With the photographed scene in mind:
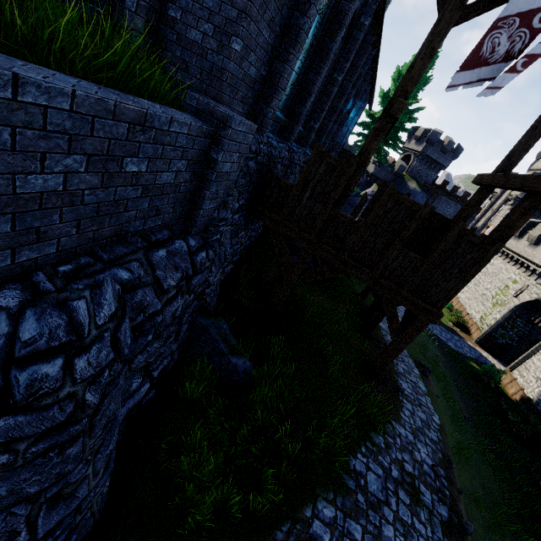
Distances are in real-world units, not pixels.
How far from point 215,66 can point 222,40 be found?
45 cm

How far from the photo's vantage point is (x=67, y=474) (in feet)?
10.2

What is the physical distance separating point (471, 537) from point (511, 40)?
13.2m

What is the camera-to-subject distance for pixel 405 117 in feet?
77.8

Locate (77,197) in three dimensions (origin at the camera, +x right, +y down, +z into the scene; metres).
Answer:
(-2.05, -0.78, 2.88)

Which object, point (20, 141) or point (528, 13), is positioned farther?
point (528, 13)

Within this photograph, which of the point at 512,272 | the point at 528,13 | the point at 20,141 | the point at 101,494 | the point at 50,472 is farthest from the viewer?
the point at 512,272

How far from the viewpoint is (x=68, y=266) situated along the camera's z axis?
310cm

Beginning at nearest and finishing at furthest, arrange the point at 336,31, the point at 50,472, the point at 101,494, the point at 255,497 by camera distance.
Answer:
the point at 50,472, the point at 101,494, the point at 255,497, the point at 336,31

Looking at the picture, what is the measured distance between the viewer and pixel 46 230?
9.09ft

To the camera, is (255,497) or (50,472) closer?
(50,472)

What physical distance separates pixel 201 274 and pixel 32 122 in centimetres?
371

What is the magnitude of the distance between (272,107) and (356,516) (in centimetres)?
920

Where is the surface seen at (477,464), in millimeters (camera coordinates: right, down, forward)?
(8882, 8337, 11625)

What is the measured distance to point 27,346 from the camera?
2486 millimetres

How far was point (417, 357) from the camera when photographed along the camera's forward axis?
14.1 meters

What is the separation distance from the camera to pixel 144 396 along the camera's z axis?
527 centimetres

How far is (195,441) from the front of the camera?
17.3ft

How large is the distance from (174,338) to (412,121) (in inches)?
1122

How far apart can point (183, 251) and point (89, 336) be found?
2246 millimetres

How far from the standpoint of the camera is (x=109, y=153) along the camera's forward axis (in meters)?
2.93

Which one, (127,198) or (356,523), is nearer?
(127,198)

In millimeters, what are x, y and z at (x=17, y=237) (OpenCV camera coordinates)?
(-2384, -306, 2547)
